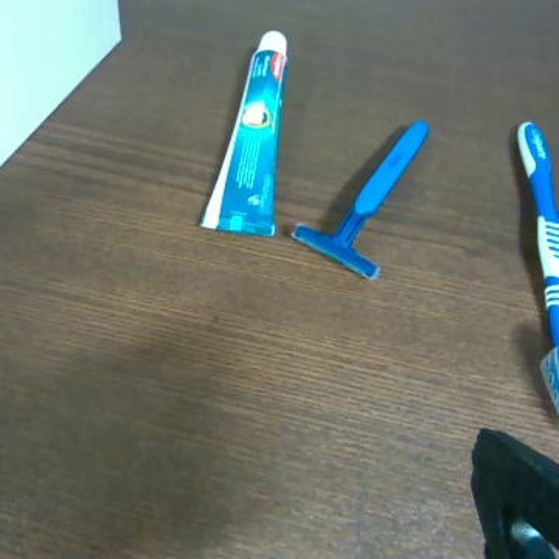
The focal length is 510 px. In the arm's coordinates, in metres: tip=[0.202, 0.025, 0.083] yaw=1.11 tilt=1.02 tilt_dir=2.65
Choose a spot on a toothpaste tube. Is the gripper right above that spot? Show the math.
Toothpaste tube: at (239, 207)
Spot straight below the gripper: (191, 530)
Error right in the image ≈ 0.020 m
Error up in the image ≈ 0.139 m
Image right, in the arm's axes = (cos(yaw), sin(yaw)) = (cos(1.11), sin(1.11)) = (0.445, 0.896)
Image up, in the arm's axes = (-sin(yaw), cos(yaw)) = (-0.896, 0.445)
Move = error right × image right + error up × image up = 0.020 × (0.445, 0.896) + 0.139 × (-0.896, 0.445) = (-0.116, 0.080) m
Goal = tip + move = (0.202, 0.025) + (-0.116, 0.080) = (0.086, 0.105) m
Distance to move = √((-0.116)² + 0.080²) = 0.141 m
Lined up (within 0.02 m)? 0.141 ≥ 0.02, so no
